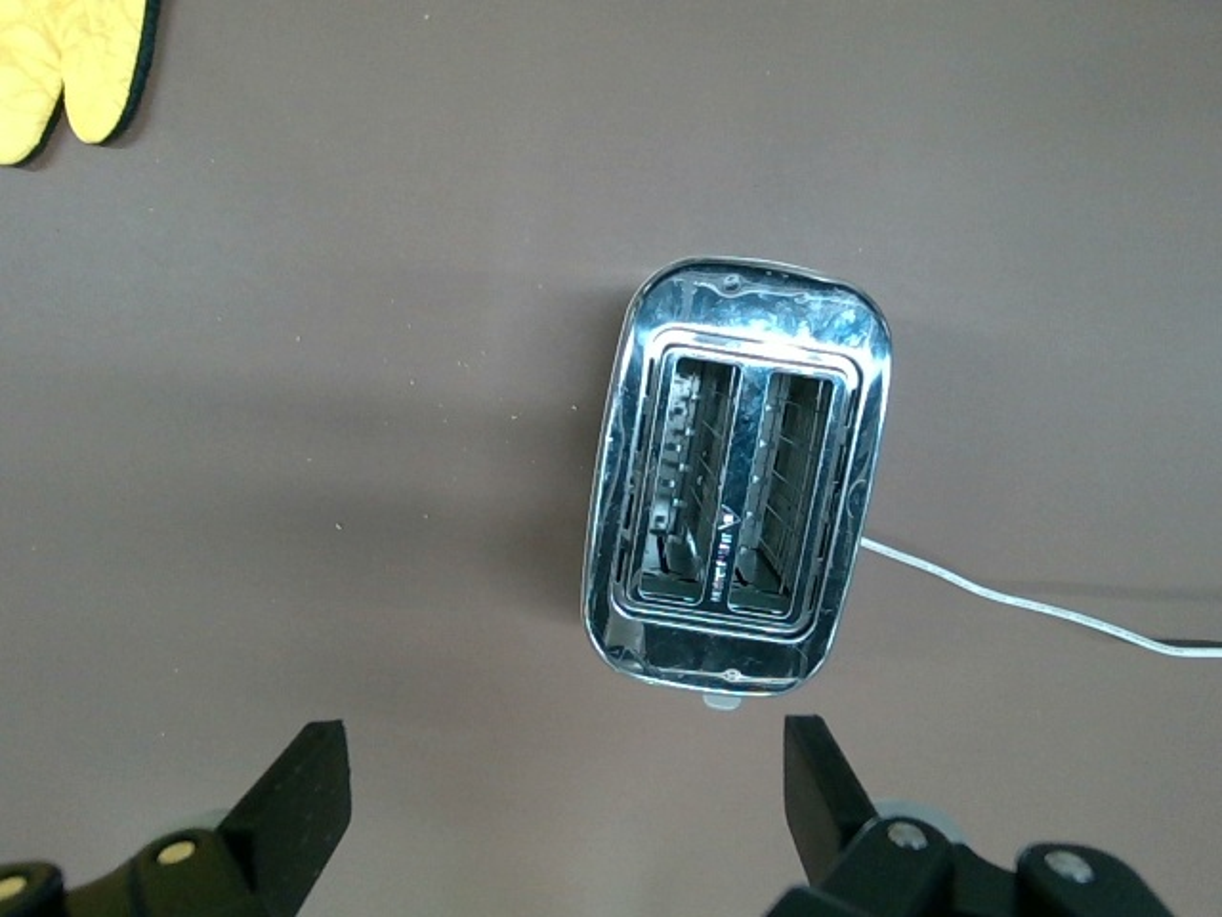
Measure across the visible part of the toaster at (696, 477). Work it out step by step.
Real size ≈ 15.7 cm
Edge pixels: (596, 465), (869, 499)
Size in pixels = √((869 − 596)² + (499 − 465)²) = 275 px
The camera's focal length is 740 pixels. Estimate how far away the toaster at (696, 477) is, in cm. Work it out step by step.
Depth = focal length × real size / size in pixels = 740 × 15.7 / 275 = 42.2 cm
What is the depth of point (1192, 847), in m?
0.638
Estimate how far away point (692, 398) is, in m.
0.482
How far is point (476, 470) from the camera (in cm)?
60.1
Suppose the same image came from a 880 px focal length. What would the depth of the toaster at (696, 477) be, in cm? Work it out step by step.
Depth = focal length × real size / size in pixels = 880 × 15.7 / 275 = 50.2 cm
